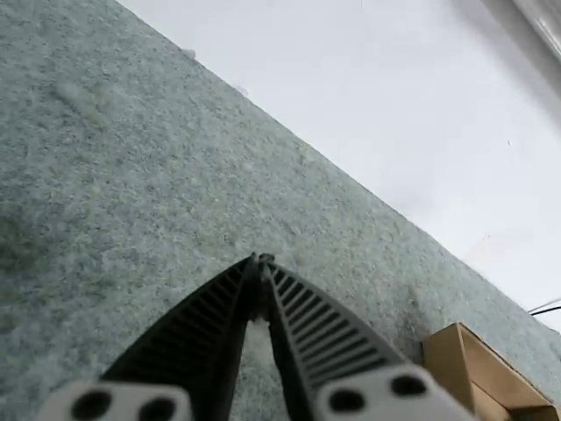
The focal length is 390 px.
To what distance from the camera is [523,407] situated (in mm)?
401

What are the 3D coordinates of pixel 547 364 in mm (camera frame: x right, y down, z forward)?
(399, 229, 587)

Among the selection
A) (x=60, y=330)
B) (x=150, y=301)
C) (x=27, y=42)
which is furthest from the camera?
(x=27, y=42)

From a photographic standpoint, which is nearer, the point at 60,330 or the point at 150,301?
the point at 60,330

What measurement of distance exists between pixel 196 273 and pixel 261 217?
0.097 metres

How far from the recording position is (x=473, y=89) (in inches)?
17.12

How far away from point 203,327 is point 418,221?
1.695ft

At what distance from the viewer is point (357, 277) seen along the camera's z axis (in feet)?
1.237

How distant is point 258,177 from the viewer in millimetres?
367

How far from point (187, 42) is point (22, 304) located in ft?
1.070

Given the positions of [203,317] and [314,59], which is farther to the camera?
[314,59]

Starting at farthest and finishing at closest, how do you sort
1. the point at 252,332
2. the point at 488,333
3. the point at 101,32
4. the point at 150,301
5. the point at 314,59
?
1. the point at 488,333
2. the point at 314,59
3. the point at 101,32
4. the point at 252,332
5. the point at 150,301

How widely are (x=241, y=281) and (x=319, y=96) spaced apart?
366 millimetres

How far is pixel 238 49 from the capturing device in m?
0.418

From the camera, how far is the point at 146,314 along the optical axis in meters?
0.209

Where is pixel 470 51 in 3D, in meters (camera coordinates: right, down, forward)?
(0.195, -0.164, 0.408)

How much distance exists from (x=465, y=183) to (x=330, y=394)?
50.8cm

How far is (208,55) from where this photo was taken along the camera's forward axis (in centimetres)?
42.4

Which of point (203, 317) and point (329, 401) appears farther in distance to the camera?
point (203, 317)

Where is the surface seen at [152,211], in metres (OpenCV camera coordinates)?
(-0.082, 0.001, 0.255)

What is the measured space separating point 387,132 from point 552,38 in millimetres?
180

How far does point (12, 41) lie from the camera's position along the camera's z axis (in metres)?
0.266

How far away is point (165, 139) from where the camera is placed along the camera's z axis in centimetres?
31.1
